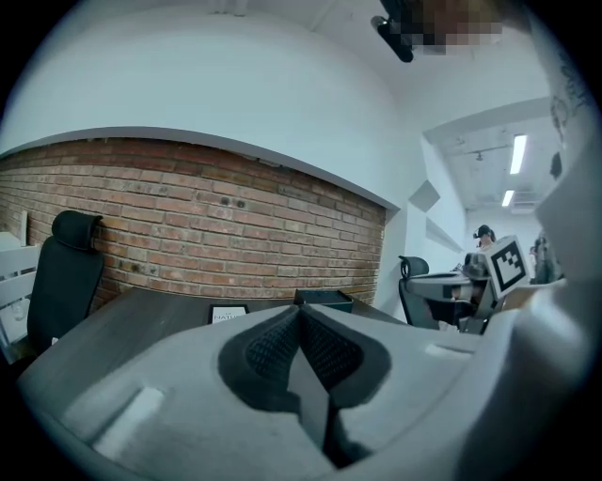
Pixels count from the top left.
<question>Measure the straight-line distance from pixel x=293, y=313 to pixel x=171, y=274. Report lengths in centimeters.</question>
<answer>~68.1 cm</answer>
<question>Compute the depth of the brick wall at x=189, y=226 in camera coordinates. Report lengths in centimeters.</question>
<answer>~51.5 cm</answer>
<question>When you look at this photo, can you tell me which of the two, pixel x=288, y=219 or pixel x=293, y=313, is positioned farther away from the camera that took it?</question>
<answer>pixel x=288, y=219</answer>
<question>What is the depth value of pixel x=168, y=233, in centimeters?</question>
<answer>~47.6 cm</answer>
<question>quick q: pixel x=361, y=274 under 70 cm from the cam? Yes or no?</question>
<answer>no</answer>
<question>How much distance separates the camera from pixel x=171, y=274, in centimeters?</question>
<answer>~48.2 cm</answer>
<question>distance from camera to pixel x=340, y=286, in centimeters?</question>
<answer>~87.8 cm</answer>
